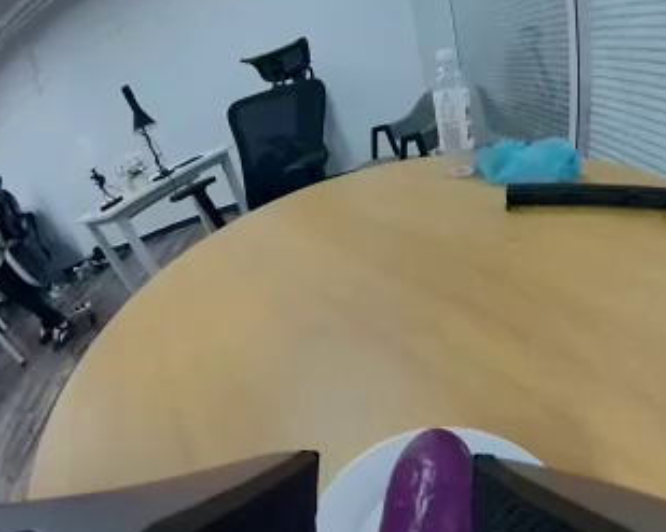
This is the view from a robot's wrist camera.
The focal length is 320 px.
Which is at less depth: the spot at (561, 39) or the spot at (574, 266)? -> That would be the spot at (574, 266).
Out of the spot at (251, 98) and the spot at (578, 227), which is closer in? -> It looks like the spot at (578, 227) is nearer.
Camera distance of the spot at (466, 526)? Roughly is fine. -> 108 mm from the camera.
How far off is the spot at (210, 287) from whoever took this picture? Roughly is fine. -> Roughly 496 mm.
